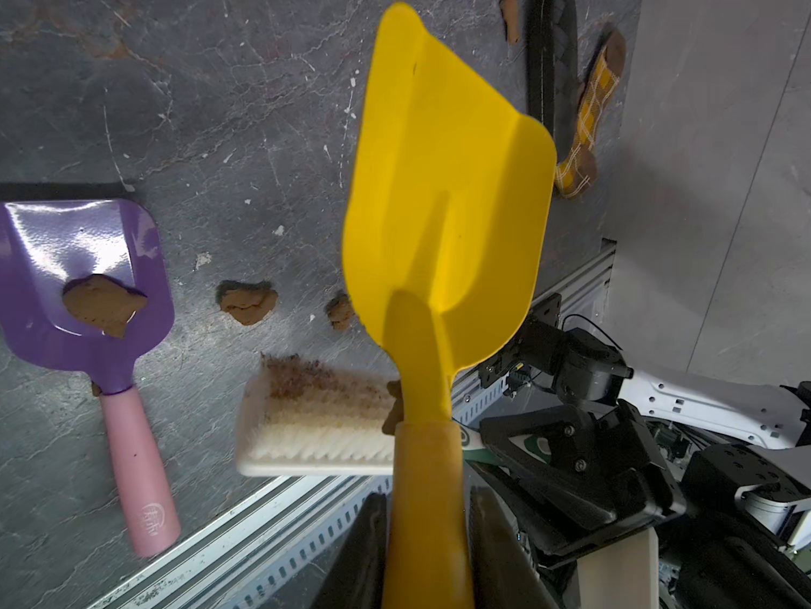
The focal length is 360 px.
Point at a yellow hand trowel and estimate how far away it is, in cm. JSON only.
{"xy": [453, 160], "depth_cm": 11.5}
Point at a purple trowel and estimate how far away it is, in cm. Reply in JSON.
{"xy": [40, 246], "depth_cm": 17.5}
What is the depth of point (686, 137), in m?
0.579
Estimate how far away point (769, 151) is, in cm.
52.3
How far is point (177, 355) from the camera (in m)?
0.237
